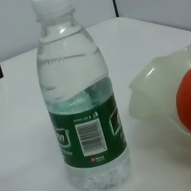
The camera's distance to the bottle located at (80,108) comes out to 40.9 cm.
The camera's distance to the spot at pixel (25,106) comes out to 67.4 cm.
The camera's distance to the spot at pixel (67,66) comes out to 40.1 cm.
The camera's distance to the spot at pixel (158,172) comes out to 45.6 cm.
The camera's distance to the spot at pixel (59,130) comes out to 42.5 cm.
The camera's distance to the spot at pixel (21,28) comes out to 90.1 cm.
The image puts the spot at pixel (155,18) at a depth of 86.0 cm.
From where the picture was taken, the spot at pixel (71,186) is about 46.8 cm away.
